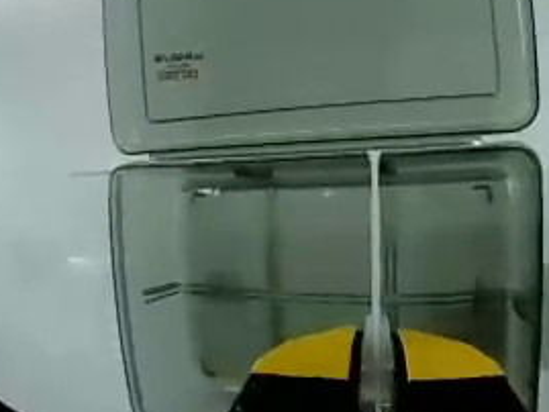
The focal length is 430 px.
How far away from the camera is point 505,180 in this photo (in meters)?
0.156

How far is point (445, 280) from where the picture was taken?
0.166 m

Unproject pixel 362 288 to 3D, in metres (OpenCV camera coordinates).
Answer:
(0.036, 0.036, 0.179)

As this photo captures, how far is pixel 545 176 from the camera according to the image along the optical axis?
0.149 m

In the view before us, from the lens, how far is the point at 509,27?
11.6cm

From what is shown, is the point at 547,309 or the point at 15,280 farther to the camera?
the point at 15,280

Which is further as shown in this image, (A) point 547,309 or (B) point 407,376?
(A) point 547,309

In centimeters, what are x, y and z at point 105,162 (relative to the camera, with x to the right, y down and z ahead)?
(-9.9, -2.2, 23.5)

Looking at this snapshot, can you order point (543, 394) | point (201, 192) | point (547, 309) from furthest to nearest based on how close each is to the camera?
point (201, 192) > point (543, 394) > point (547, 309)

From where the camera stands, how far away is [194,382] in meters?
0.213

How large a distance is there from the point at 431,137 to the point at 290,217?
76 millimetres

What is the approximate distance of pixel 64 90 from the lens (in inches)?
9.93

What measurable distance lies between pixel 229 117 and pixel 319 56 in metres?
0.043

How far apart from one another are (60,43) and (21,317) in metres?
0.196

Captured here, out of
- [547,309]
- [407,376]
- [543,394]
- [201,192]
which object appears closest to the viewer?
[407,376]

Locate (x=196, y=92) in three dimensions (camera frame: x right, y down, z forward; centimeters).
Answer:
(-3.2, -4.4, 16.7)

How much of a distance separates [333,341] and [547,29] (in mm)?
155

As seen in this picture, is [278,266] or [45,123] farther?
[45,123]

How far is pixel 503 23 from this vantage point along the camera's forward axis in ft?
0.381

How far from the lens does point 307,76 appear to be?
5.85 inches

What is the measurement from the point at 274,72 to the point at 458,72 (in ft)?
0.217

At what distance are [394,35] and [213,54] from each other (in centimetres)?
7.1

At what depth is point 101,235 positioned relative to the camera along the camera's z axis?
0.237 metres
